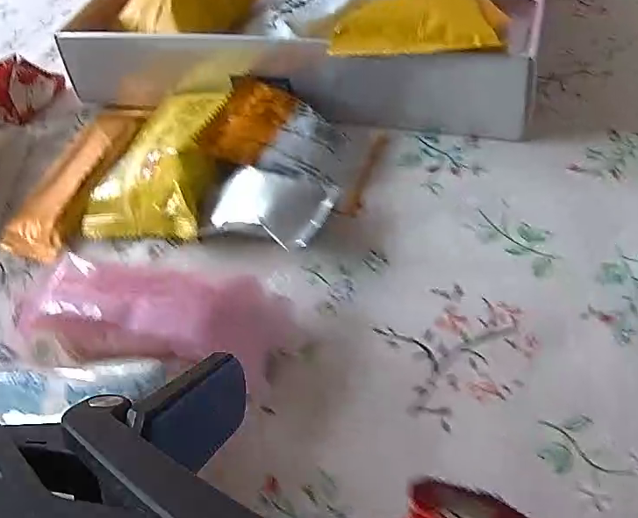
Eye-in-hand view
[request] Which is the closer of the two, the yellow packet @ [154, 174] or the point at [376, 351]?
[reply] It looks like the point at [376, 351] is nearer.
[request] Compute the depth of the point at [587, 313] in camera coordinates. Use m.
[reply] Maybe 0.219 m.
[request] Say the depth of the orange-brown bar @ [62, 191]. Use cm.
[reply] Close to 29.5 cm.
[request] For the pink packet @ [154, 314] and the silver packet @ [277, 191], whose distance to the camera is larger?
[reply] The silver packet is further.
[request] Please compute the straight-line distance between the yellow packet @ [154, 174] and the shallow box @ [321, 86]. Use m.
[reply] roughly 0.086 m
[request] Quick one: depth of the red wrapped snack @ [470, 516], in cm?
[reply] I'd estimate 15.5 cm.
